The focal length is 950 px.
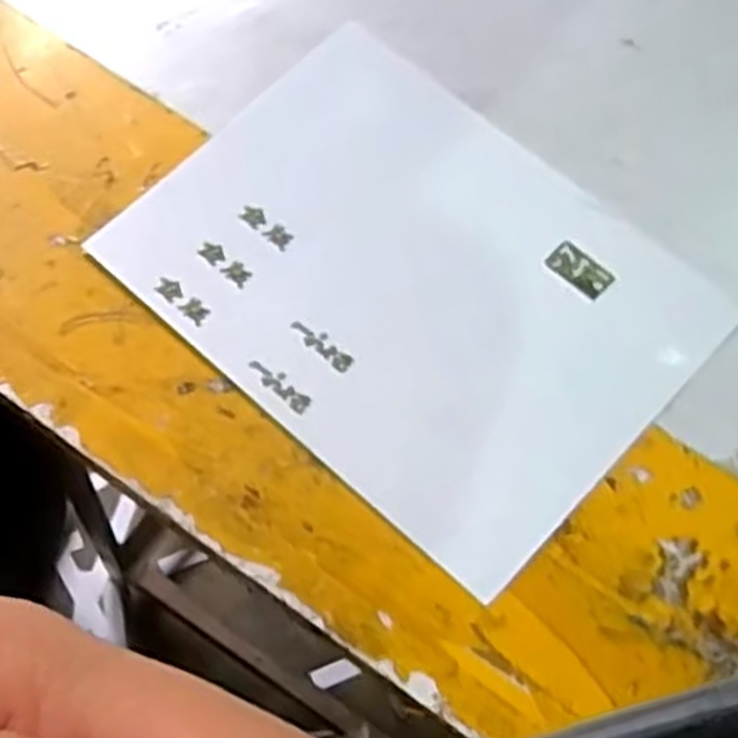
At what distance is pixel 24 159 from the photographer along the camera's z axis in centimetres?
30.9

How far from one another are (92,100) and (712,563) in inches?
9.57

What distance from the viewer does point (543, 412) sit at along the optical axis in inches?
11.79

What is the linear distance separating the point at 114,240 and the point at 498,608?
0.162 meters

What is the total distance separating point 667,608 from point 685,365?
7.6 centimetres

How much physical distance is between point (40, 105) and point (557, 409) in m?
0.195

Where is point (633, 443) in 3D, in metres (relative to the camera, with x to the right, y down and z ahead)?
(0.076, 0.024, 0.298)

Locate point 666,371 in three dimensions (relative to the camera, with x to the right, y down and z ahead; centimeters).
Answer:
(8.7, 0.3, 30.9)

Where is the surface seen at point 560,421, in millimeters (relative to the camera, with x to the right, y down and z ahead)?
(55, 18, 299)

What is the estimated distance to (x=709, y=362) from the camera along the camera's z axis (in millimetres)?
313

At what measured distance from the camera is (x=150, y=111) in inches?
12.75

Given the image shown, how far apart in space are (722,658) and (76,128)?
0.255 m

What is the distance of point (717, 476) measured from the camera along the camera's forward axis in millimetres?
298

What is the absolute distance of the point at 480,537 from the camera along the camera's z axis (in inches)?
11.03

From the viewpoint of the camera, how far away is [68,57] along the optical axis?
1.089 feet

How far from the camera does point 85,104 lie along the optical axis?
12.73 inches

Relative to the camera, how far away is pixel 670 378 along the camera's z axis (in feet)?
1.013
